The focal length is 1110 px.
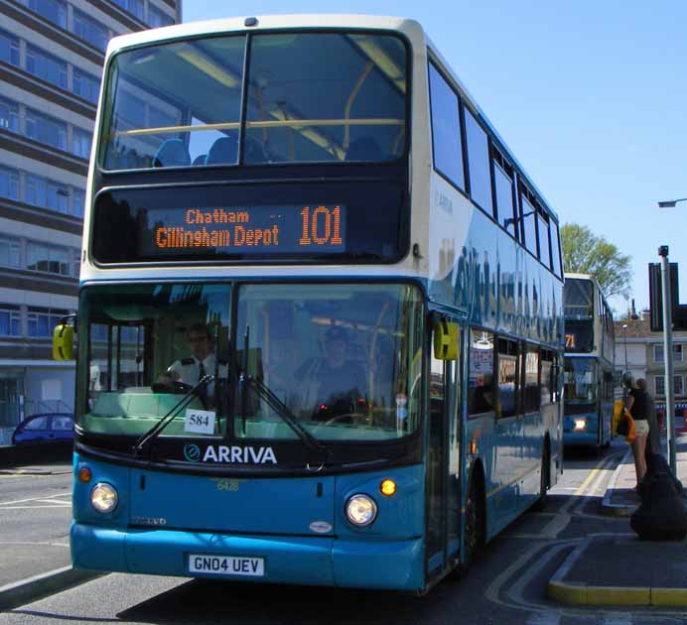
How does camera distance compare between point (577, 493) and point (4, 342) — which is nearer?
point (577, 493)

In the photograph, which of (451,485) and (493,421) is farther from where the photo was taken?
(493,421)

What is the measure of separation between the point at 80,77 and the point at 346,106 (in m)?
52.8

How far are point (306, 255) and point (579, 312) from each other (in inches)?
903

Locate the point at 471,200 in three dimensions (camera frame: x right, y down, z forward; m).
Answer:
(1.17, -1.02, 10.20)

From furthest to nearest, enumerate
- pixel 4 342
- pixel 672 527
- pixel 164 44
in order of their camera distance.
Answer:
pixel 4 342 → pixel 672 527 → pixel 164 44

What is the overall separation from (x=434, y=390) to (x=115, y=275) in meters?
2.52

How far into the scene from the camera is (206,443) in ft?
25.5

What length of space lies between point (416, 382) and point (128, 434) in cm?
210

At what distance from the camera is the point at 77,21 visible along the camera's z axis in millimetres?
57625

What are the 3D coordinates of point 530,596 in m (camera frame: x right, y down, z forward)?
(1.57, 2.39, 9.38)

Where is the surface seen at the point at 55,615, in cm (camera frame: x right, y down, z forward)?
(-212, 223, 818)

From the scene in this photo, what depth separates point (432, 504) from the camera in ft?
27.0

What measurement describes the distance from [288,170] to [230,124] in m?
0.63

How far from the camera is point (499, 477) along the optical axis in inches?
465

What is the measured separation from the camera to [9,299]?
5241 centimetres

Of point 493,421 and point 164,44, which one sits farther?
point 493,421

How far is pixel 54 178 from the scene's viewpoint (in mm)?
55688

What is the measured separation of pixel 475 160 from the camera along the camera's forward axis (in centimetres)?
1073

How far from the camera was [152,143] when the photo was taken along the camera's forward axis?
339 inches

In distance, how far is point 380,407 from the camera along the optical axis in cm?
765

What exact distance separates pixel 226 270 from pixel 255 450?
1321mm

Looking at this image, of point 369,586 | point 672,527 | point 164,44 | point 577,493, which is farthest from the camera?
point 577,493
